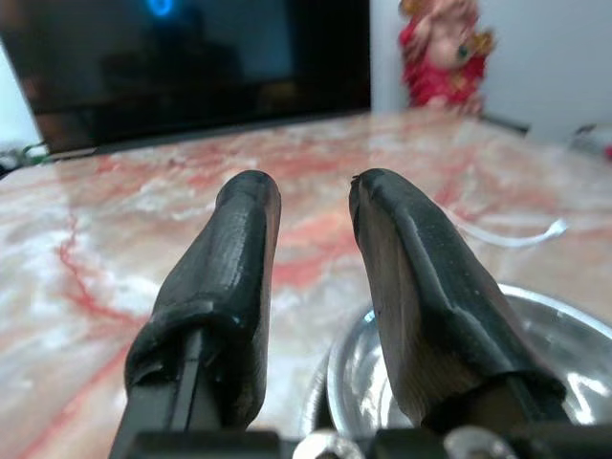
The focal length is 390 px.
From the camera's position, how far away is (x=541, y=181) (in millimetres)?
472

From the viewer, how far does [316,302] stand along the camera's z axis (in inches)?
11.96

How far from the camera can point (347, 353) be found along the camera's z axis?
0.645ft

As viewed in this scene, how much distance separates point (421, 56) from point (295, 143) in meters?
0.793

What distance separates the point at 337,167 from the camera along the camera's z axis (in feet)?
1.888

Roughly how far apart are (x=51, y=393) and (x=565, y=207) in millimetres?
489

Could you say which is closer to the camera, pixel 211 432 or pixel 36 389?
pixel 211 432

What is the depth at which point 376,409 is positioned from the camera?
18.5cm

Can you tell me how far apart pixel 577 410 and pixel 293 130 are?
2.319 feet

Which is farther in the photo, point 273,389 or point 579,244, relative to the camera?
point 579,244

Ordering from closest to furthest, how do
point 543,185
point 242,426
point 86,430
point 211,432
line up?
point 211,432 → point 242,426 → point 86,430 → point 543,185

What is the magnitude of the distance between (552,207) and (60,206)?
62.4 centimetres

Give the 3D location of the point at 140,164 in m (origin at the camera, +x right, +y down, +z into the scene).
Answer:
(-0.295, -0.113, 0.693)

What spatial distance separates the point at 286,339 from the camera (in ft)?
0.889

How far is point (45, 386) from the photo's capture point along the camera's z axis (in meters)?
0.254

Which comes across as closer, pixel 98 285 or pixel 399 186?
pixel 399 186

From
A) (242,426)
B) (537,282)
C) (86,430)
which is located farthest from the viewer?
(537,282)

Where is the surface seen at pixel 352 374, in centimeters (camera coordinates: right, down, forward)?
(2.4, 7.2, 19.0)

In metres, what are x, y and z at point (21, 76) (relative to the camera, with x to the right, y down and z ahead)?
(-0.798, -0.429, 1.088)

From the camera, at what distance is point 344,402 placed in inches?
6.81

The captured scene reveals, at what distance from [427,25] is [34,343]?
1315 millimetres

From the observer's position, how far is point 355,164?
0.581 meters
